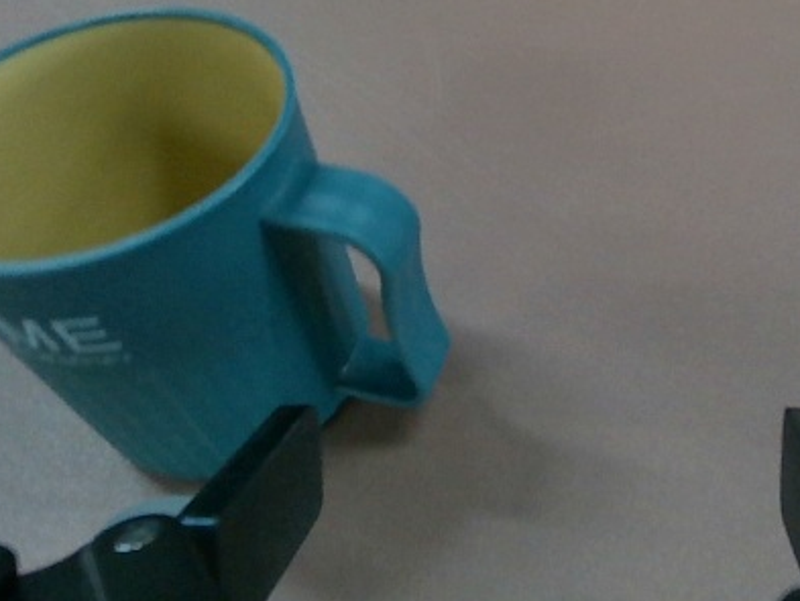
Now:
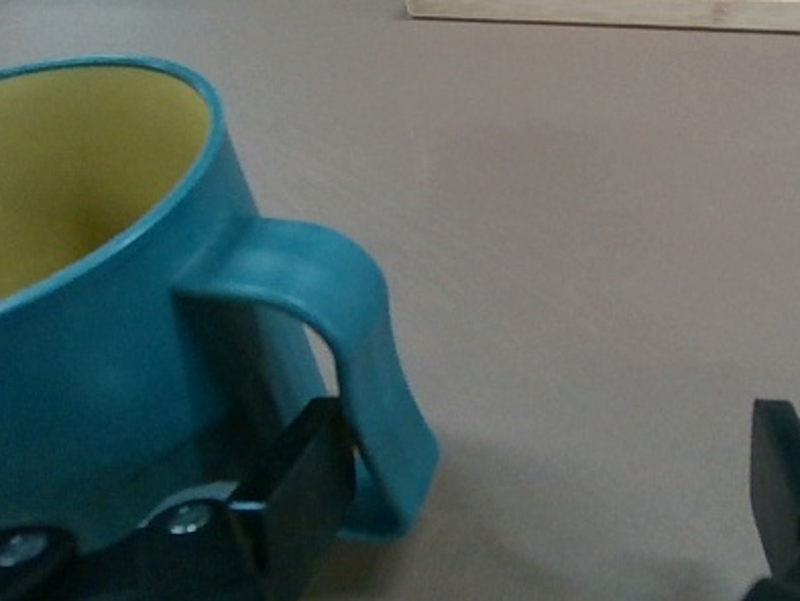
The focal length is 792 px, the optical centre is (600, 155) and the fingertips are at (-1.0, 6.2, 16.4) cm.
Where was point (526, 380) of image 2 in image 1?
[521, 285]
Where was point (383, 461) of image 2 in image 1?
[410, 349]
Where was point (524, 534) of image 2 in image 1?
[514, 407]
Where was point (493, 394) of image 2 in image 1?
[493, 293]
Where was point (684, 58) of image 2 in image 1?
out of view
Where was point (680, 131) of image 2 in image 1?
[670, 70]
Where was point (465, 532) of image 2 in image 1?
[468, 402]
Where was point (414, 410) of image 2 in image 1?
[431, 307]
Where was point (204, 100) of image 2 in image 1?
[277, 63]
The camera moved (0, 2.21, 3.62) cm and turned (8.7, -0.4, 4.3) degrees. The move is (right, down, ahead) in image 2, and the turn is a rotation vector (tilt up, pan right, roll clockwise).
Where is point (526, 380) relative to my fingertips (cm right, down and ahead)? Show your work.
Match in image 1: (521, 285)
Lens distortion: small
Without the rotation = (521, 285) rotated by (-8.7, 0.4, -4.3) degrees = (539, 418)
Shift in y = 418 - 380 = 38 px
Pixels from centre = 418 - 155 = 263 px
Depth = (focal length * move down - pixels from centre * move ahead) / shift = (792 * 2.21 - 263 * 3.62) / 38 = (1750.32 - 952.06) / 38 = 798.26 / 38 = 21.0 cm
Right of the camera = (x - centre x) * depth / focal length = (526 - 600) * 21.0 / 792 = -2.0 cm
Down from the camera = (y - centre y) * depth / focal length = (380 - 155) * 21.0 / 792 = 6.0 cm
From the fingertips = (right, down, depth) - fingertips = (-2.0, 6.0, 21.0) - (-1.0, 6.2, 16.4) = (-1.0, -0.2, 4.6) cm
Is that point where the fingertips would close? no
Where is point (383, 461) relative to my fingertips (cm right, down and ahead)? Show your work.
Match in image 1: (410, 349)
Lens distortion: small
Without the rotation = (410, 349) rotated by (-8.7, 0.4, -4.3) degrees = (427, 496)
Shift in x = 427 - 383 = 44 px
Pixels from centre = 427 - 600 = -173 px
Depth = (focal length * move right - pixels from centre * move ahead) / shift = (792 * 0 - (-173) * 3.62) / 44 = (0 - (-626.26)) / 44 = 626.26 / 44 = 14.2 cm
Right of the camera = (x - centre x) * depth / focal length = (383 - 600) * 14.2 / 792 = -3.9 cm
Down from the camera = (y - centre y) * depth / focal length = (461 - 155) * 14.2 / 792 = 5.5 cm
From the fingertips = (right, down, depth) - fingertips = (-3.9, 5.5, 14.2) - (-1.0, 6.2, 16.4) = (-2.9, -0.7, -2.2) cm
Is that point where the fingertips would close? maybe
